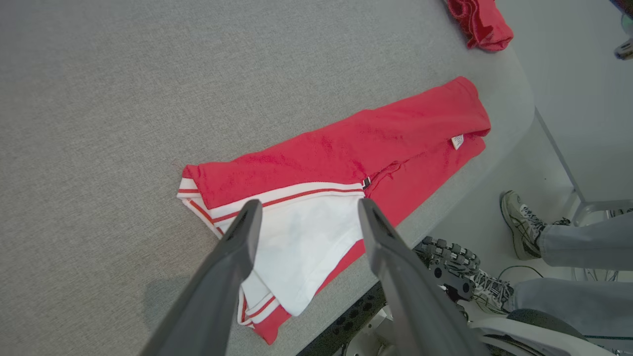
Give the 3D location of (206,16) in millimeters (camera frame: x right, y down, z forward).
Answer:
(-124, -179, 273)

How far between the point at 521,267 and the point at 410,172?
0.962 m

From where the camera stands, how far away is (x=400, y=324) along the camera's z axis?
65mm

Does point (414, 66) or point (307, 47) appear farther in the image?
point (414, 66)

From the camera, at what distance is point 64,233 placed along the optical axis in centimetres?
19.3

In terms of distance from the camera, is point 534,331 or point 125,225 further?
point 534,331

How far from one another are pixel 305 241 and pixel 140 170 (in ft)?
0.560

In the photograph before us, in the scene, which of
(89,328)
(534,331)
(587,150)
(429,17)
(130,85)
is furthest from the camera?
(587,150)

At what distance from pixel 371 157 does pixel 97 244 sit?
287 millimetres

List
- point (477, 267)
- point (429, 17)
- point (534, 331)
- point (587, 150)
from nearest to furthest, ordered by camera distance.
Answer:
1. point (534, 331)
2. point (429, 17)
3. point (477, 267)
4. point (587, 150)

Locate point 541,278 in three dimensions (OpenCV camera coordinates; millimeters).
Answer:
(678, 317, 701)

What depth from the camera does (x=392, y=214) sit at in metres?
0.314

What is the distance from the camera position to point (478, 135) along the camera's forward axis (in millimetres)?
400

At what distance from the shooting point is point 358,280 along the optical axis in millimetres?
299

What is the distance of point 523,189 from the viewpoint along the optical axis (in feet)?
3.400

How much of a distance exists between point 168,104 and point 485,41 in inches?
20.70

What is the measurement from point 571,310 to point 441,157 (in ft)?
2.160

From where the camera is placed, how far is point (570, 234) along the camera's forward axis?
75.5 centimetres

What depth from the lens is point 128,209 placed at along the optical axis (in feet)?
0.696

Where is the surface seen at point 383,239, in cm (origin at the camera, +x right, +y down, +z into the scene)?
(2.3, 2.2, 8.1)

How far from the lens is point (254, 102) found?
0.270 metres

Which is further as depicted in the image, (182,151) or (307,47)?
(307,47)

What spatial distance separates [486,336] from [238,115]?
43.7 cm
